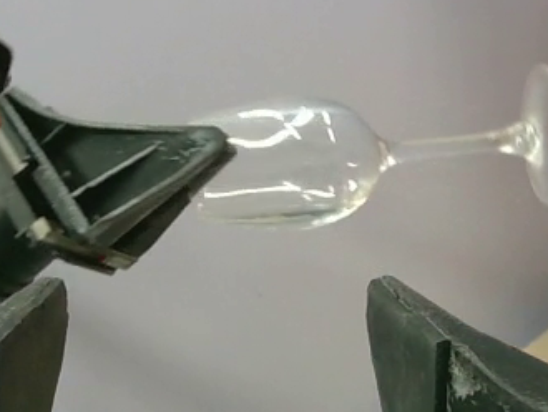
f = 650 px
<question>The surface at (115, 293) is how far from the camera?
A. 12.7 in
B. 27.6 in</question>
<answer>B. 27.6 in</answer>
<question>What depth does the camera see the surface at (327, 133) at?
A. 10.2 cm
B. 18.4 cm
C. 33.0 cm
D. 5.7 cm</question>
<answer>C. 33.0 cm</answer>
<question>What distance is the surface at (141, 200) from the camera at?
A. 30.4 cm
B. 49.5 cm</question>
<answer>A. 30.4 cm</answer>
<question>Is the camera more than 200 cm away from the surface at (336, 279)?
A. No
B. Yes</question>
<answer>A. No</answer>
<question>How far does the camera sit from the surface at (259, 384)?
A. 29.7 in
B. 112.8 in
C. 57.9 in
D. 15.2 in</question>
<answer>A. 29.7 in</answer>
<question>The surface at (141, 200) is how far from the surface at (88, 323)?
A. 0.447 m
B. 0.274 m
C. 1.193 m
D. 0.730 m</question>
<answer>A. 0.447 m</answer>
